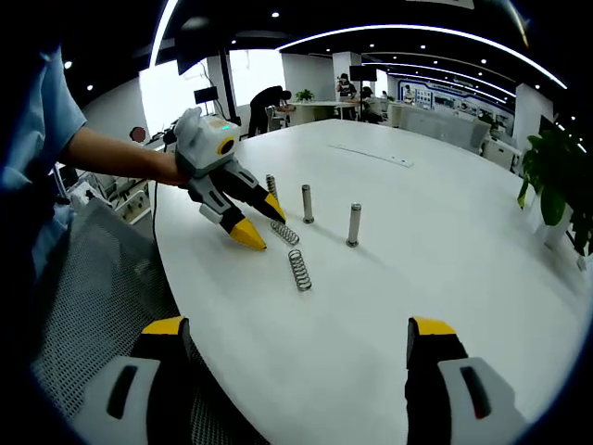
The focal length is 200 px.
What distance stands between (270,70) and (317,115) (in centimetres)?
203.9

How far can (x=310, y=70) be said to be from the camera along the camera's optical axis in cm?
429.0

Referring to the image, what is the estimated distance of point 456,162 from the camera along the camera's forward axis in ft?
1.623

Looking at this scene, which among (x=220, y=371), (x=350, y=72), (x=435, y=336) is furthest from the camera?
(x=350, y=72)

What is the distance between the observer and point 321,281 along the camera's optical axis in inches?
8.31

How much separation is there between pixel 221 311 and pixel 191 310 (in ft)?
0.136

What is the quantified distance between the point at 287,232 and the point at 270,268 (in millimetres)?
63

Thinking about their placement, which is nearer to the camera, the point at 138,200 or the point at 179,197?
the point at 179,197

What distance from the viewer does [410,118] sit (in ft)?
2.737

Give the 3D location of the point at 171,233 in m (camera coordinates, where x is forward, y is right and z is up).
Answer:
(0.310, -0.240, -0.007)

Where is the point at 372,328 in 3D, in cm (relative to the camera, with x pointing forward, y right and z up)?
(15.9, 6.8, -9.4)

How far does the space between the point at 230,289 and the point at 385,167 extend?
0.449 m

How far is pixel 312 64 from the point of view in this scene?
4201 mm

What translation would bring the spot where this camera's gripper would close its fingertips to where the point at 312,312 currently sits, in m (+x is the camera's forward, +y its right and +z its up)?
(0.056, 0.009, -0.021)

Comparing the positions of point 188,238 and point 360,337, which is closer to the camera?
point 360,337

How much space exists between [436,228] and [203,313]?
34.6 centimetres

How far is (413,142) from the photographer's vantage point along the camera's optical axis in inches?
26.60

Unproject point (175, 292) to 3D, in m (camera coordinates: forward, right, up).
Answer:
(0.207, -0.161, -0.081)

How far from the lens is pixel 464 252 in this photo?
210 millimetres

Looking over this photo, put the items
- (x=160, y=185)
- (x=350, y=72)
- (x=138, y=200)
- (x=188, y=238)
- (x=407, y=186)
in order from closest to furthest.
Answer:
1. (x=188, y=238)
2. (x=407, y=186)
3. (x=160, y=185)
4. (x=138, y=200)
5. (x=350, y=72)

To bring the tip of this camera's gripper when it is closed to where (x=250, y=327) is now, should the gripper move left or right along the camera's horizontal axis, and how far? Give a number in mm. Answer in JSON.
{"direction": "left", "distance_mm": 53}

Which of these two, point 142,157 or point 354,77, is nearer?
point 142,157

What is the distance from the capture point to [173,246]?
0.917 feet

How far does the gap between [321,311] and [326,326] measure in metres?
0.018

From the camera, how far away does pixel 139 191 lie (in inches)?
101.07

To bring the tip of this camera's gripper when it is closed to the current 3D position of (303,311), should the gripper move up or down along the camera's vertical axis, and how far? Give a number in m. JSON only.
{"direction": "down", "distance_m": 0.020}

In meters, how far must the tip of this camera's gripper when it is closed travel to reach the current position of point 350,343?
0.064
